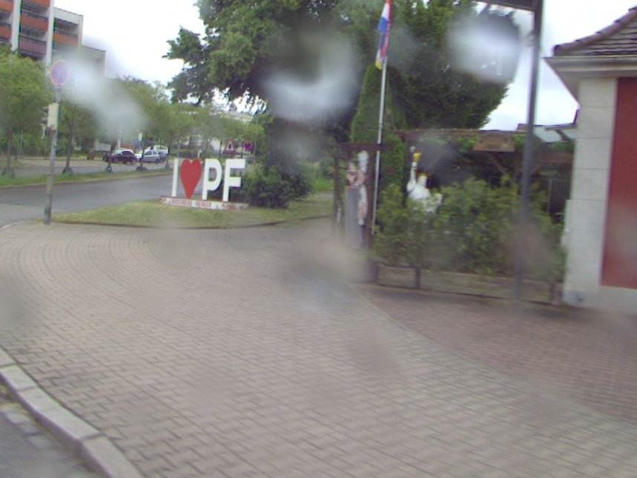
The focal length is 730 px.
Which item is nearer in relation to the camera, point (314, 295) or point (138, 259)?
point (314, 295)

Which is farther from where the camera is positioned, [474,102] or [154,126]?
[154,126]

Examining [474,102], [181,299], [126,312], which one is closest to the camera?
[126,312]

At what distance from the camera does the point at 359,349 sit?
7039mm

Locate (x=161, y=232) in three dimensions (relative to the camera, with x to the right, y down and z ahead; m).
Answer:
(-3.88, -0.15, 17.81)

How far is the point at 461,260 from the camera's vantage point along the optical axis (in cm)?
1080

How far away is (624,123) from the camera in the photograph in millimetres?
10210

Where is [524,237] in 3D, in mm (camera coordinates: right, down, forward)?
(2711, -27, 10075)

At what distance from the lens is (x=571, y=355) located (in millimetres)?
7476

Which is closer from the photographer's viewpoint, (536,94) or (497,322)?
(497,322)

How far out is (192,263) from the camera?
12.5 m

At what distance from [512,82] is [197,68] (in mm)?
23324

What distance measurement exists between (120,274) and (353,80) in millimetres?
10742

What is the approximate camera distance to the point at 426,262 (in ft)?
35.7

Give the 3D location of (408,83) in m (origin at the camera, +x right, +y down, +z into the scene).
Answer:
(2.27, -3.81, 18.82)

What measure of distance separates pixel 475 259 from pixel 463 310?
1.28 meters

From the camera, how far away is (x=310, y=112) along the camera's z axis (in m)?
29.6

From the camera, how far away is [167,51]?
31.3m

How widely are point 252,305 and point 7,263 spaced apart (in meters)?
4.62

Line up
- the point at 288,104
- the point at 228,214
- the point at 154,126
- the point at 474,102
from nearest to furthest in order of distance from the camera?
the point at 474,102
the point at 228,214
the point at 288,104
the point at 154,126

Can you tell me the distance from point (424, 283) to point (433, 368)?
4.30m

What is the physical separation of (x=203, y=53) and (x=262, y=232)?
48.3ft

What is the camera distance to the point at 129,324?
7.30 metres
